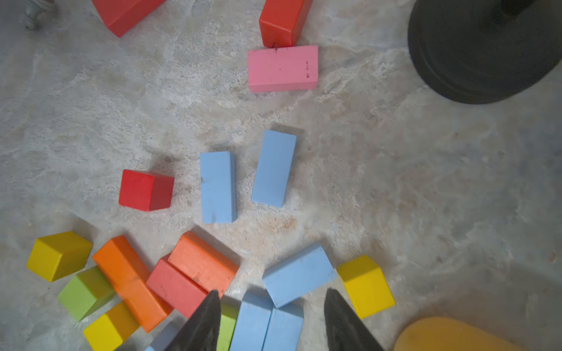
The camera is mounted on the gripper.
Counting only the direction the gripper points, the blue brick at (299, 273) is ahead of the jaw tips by 6.1 cm.
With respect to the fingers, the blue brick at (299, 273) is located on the right.
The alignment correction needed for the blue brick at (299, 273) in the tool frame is 2.2 cm right and 5.5 cm down.
